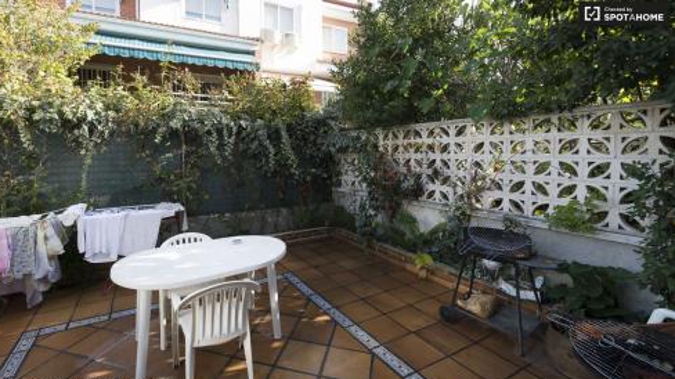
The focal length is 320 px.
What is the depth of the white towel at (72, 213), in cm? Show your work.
Endpoints: (62, 223), (86, 203)
Physical size: about 35.9 cm
Size in pixels = sqrt((86 - 62)^2 + (223 - 203)^2) = 31 px
Distance = focal length * physical size / size in pixels = 320 * 35.9 / 31 = 370.6 cm
